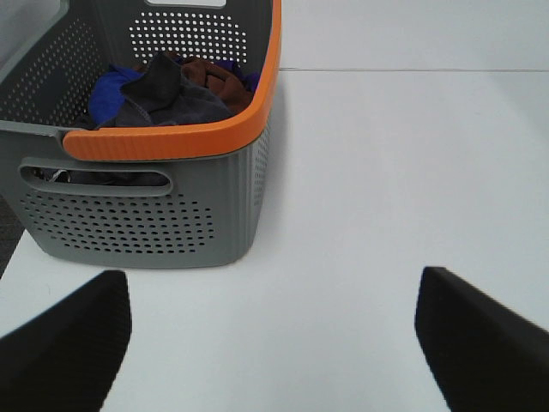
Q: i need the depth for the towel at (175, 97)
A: 507 mm
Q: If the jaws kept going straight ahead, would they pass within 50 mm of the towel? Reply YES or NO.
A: NO
